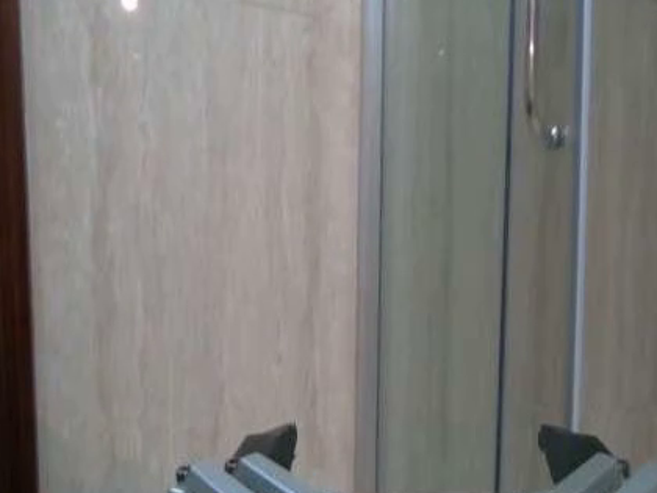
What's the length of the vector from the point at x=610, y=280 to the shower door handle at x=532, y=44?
As the crow flies, the point at x=610, y=280 to the shower door handle at x=532, y=44 is 76.5 cm.
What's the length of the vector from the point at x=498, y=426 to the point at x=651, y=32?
As the crow flies, the point at x=498, y=426 to the point at x=651, y=32 is 94.0 cm.
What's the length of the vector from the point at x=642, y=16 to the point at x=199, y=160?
As the crow flies, the point at x=642, y=16 to the point at x=199, y=160 is 100.9 cm.
